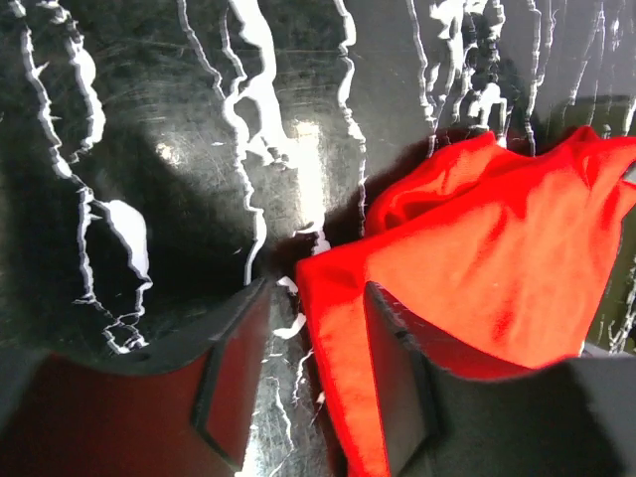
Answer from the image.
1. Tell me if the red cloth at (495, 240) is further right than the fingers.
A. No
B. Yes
B
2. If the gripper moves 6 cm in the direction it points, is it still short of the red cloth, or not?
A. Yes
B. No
B
